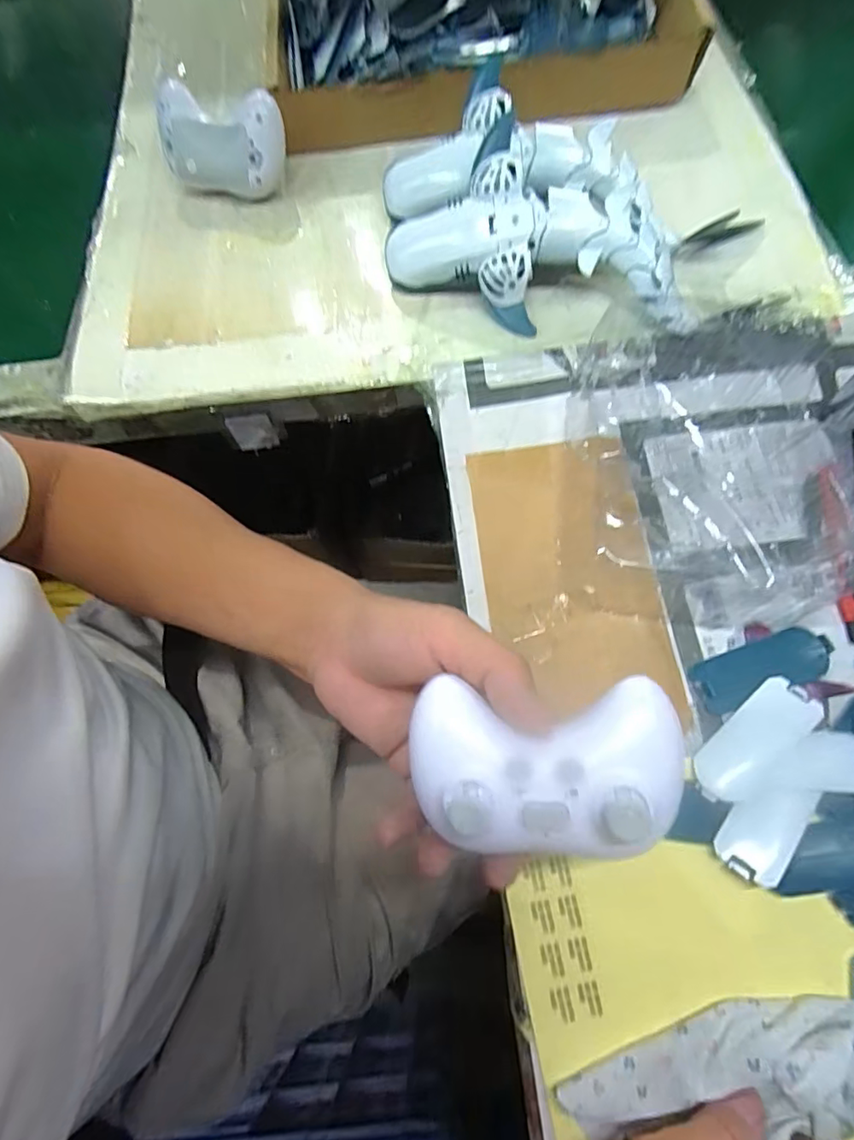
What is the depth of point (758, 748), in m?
0.312
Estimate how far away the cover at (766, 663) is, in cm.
33.3
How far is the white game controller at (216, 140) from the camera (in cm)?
48.8
